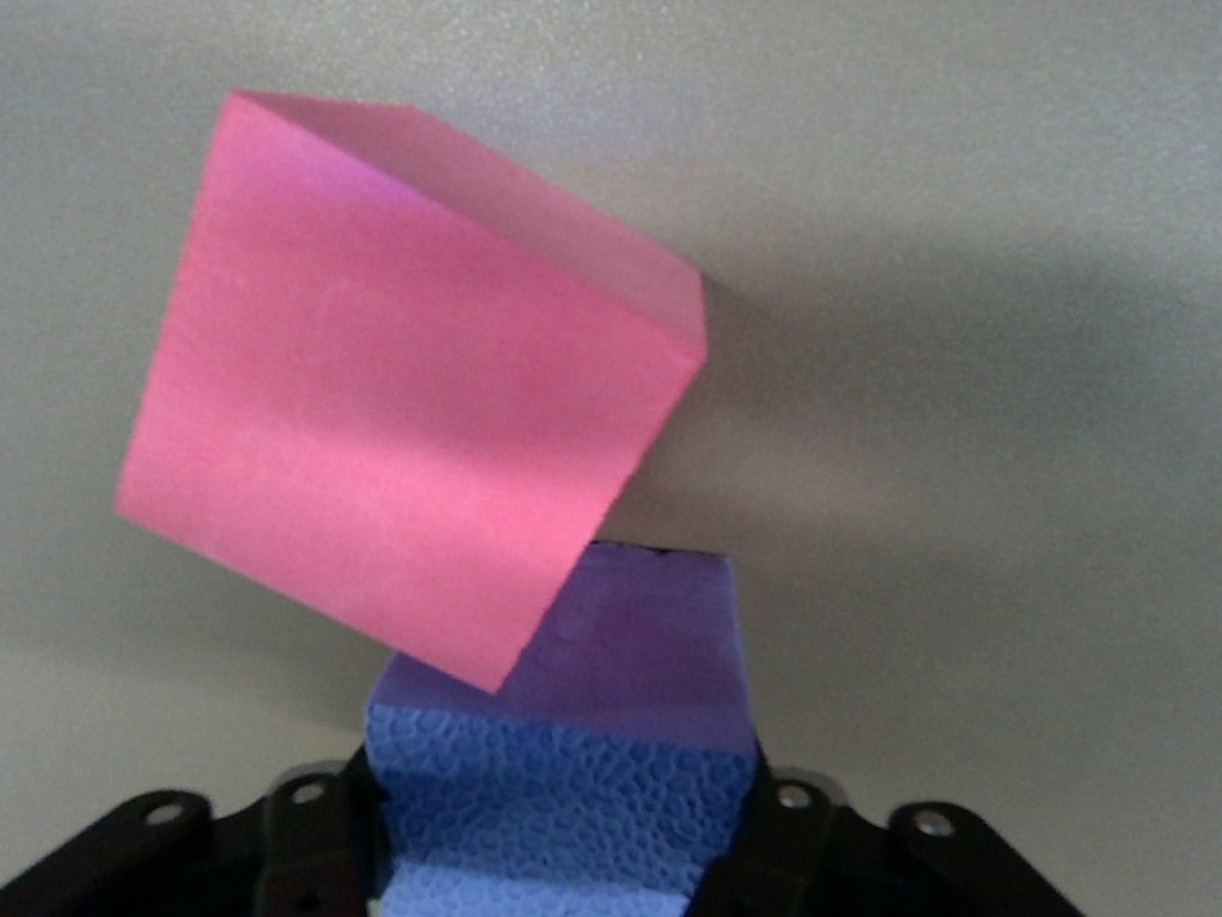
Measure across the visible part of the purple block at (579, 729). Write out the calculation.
True size ≈ 6.0 cm
Edges: (367, 729), (753, 729)
Size in pixels = 753 − 367 = 386 px
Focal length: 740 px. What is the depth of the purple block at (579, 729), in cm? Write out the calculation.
Distance from the camera = focal length × true size ÷ size in pixels = 740 × 6.0 ÷ 386 = 11.5 cm
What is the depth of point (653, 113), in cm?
12.8
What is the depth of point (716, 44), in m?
0.123
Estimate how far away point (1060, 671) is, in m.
0.165
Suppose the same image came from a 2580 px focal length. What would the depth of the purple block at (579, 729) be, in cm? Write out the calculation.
Distance from the camera = focal length × true size ÷ size in pixels = 2580 × 6.0 ÷ 386 = 40.1 cm
